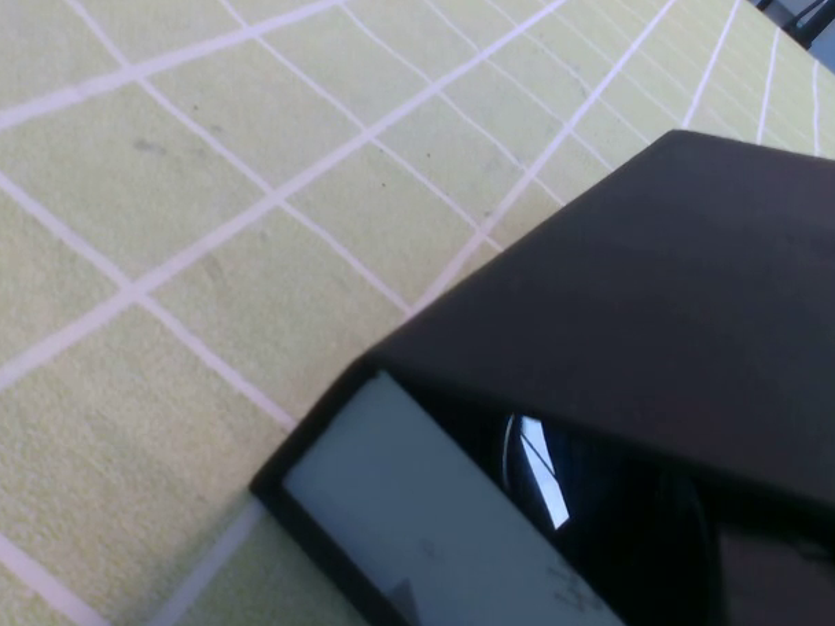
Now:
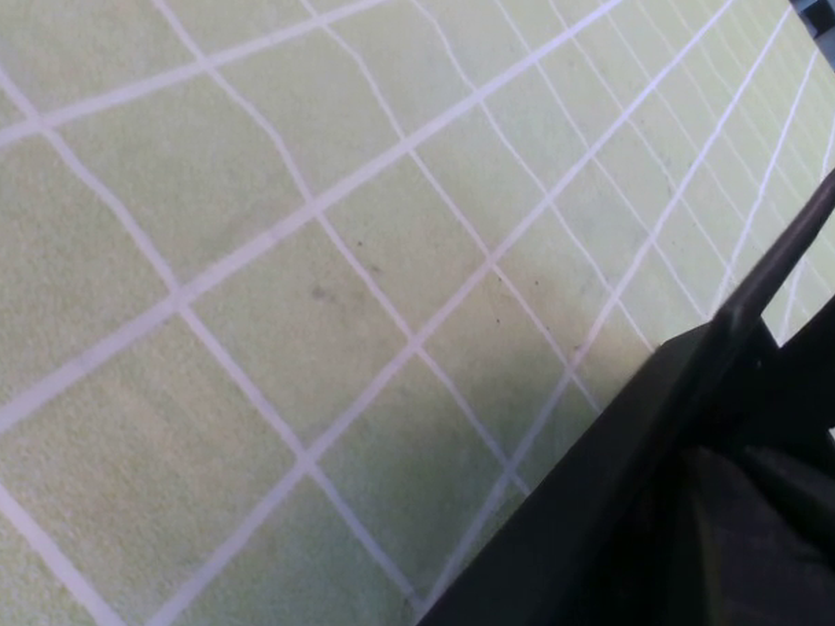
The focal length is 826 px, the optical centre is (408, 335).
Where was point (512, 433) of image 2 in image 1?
[413, 283]
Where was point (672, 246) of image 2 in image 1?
[595, 136]
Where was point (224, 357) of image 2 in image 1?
[16, 191]
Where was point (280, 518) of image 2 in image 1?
[99, 341]
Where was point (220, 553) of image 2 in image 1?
[13, 370]
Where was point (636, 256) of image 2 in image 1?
[551, 141]
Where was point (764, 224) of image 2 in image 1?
[705, 126]
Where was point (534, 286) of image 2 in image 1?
[426, 158]
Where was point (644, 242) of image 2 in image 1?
[560, 131]
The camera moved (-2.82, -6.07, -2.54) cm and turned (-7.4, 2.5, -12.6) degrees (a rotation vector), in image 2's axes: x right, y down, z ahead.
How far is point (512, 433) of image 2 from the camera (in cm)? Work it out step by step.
Match in image 1: (413, 283)
Lens distortion: small
Corrected for the turn = (413, 283) rotated by (7.4, -2.5, 12.6) degrees = (400, 174)
Disparity in y = 174 - 433 = -259 px
Pixels from centre = 174 - 335 = -161 px
Depth = (focal length * move down - pixels from centre * move ahead) / disparity = (826 * (-6.07) - (-161) * (-2.54)) / (-259) = (-5013.82 - 408.94) / (-259) = -5422.76 / (-259) = 20.9 cm
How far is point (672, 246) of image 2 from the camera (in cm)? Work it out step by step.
Match in image 1: (595, 136)
Lens distortion: small
Corrected for the turn = (595, 136) rotated by (7.4, -2.5, 12.6) degrees = (616, 66)
Disparity in y = 66 - 246 = -180 px
Pixels from centre = 66 - 335 = -269 px
Depth = (focal length * move down - pixels from centre * move ahead) / disparity = (826 * (-6.07) - (-269) * (-2.54)) / (-180) = (-5013.82 - 683.26) / (-180) = -5697.08 / (-180) = 31.7 cm
